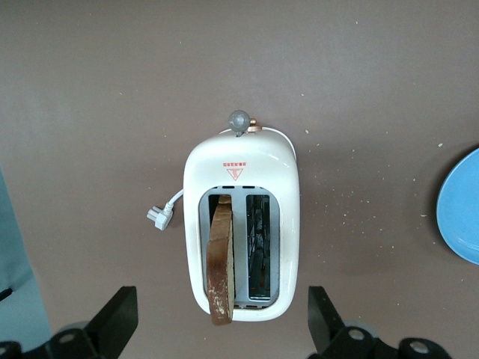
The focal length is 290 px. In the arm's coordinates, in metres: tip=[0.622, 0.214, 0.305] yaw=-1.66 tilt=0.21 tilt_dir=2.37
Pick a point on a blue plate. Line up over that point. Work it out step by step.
Blue plate: pixel (458, 201)
Where the gripper would land: (252, 202)
Gap right in the image ~ 0.296 m
Gap up in the image ~ -0.042 m
Image right, in the arm's axes = (cos(yaw), sin(yaw)) = (cos(-1.66), sin(-1.66)) = (-0.089, -0.996)
Image up, in the arm's axes = (-sin(yaw), cos(yaw)) = (0.996, -0.089)
Move = gap right * image right + gap up * image up = 0.296 * (-0.089, -0.996) + (-0.042) * (0.996, -0.089) = (-0.068, -0.291) m
Target = tip + move = (0.622, 0.214) + (-0.068, -0.291) = (0.554, -0.077) m
Length of the move = sqrt((-0.068)**2 + (-0.291)**2) = 0.299 m
Already lined up (within 0.02 m)? 0.299 >= 0.02, so no
